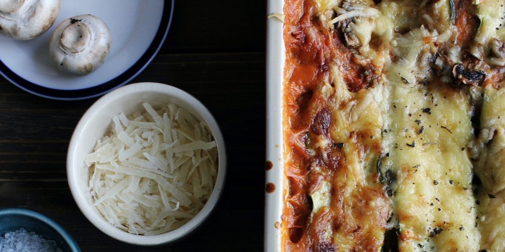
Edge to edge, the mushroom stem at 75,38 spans 20 millimeters.
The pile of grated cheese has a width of 81 millimeters.
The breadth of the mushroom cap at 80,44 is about 39 millimeters.
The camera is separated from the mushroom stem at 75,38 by 487 millimeters.
